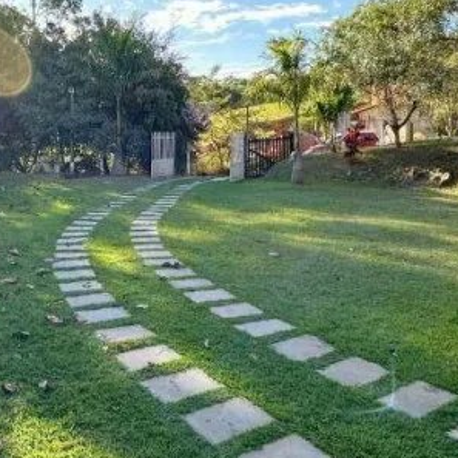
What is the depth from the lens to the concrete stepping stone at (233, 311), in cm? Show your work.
Opposite edges: (213, 313), (260, 309)
Physical size parallel to the image plane ≈ 34.3 cm
Size in pixels = √((260 - 213)² + (313 - 309)²) = 47 px
Focal length ≈ 490 px
Depth = focal length · physical size / size in pixels = 490 · 34.3 / 47 = 357.6 cm
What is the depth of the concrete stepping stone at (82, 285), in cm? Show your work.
Opposite edges: (59, 288), (101, 284)
Physical size parallel to the image plane ≈ 35.0 cm
Size in pixels = √((101 - 59)² + (288 - 284)²) = 42 px
Depth = focal length · physical size / size in pixels = 490 · 35.0 / 42 = 408.3 cm
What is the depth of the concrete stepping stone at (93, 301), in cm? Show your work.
Opposite edges: (67, 303), (113, 297)
Physical size parallel to the image plane ≈ 35.2 cm
Size in pixels = √((113 - 67)² + (303 - 297)²) = 46 px
Depth = focal length · physical size / size in pixels = 490 · 35.2 / 46 = 375.0 cm
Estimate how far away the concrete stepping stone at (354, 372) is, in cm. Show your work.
Opposite edges: (320, 371), (387, 371)
Physical size parallel to the image plane ≈ 36.6 cm
Size in pixels = 387 - 320 = 67 px
Depth = focal length · physical size / size in pixels = 490 · 36.6 / 67 = 267.7 cm
